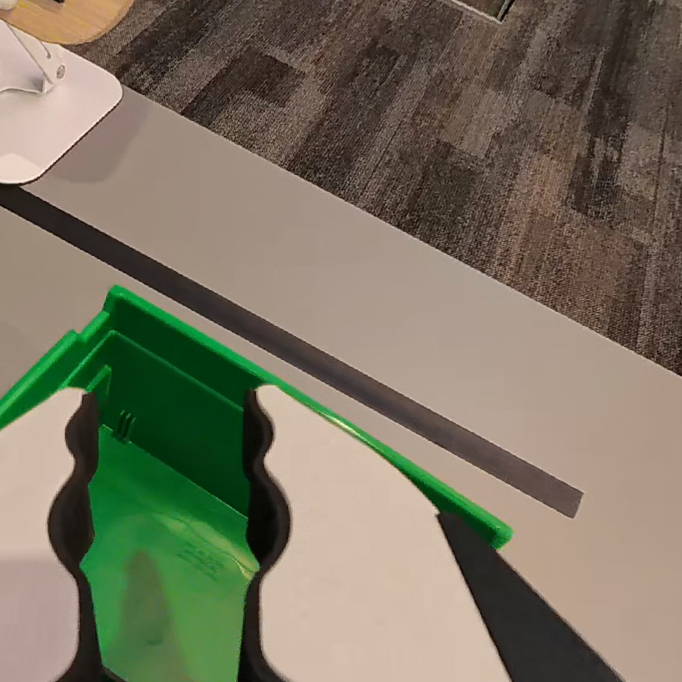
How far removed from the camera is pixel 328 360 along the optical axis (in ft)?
1.54

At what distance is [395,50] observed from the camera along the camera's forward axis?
2.34 meters

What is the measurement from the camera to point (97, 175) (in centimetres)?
49.1

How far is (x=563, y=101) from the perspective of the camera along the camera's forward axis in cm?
248.7

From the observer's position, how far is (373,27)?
238.2cm

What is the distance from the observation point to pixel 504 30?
8.768ft

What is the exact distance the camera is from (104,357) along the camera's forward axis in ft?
1.06

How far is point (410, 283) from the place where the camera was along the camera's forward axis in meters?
0.55

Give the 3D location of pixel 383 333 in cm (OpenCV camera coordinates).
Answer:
(2.4, -0.2, 50.4)

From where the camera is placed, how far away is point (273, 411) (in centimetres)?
11.8

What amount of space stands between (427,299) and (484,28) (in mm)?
2351

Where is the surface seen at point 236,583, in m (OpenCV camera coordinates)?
(-0.056, 0.129, 0.341)

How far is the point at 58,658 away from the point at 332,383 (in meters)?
0.39

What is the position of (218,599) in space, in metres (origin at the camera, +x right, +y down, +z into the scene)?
(-0.063, 0.135, 0.332)
